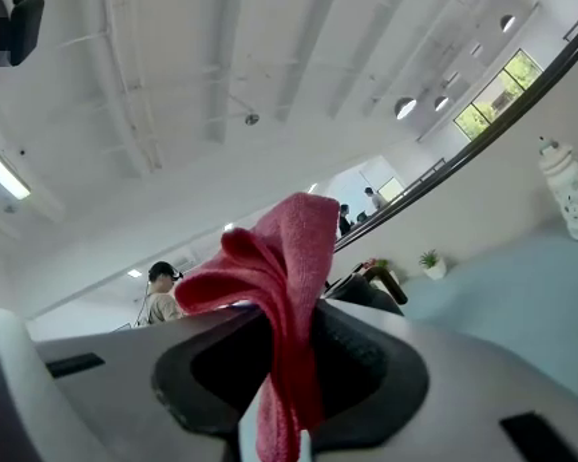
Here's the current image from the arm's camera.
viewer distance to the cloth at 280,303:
0.09 m
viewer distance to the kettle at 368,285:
0.34 m
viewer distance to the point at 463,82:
3.30 m
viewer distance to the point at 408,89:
4.28 m
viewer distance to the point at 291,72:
2.83 m
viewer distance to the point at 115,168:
2.29 m
